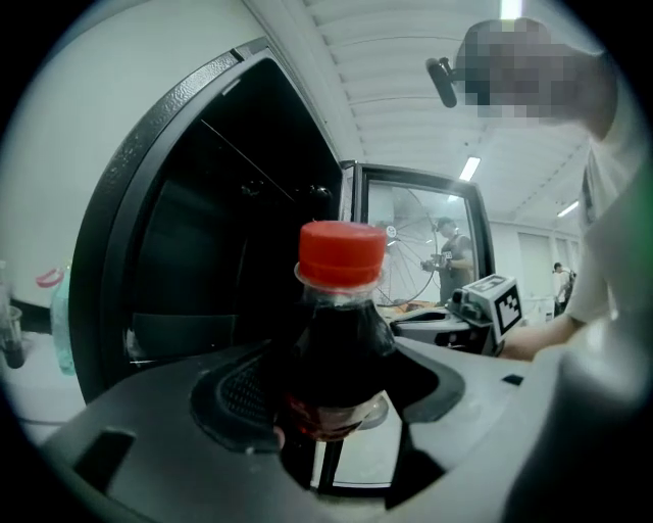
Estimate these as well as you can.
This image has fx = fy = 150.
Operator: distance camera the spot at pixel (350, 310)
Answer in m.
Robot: 0.081
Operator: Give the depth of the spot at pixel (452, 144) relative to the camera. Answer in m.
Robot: 1.624
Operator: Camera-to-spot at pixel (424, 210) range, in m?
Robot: 0.395
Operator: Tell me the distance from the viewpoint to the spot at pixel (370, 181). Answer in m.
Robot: 0.387
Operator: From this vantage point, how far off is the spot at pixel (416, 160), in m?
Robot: 2.165
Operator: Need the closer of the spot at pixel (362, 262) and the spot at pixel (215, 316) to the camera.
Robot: spot at pixel (362, 262)
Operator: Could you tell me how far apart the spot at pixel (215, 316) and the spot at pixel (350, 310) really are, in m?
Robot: 0.454
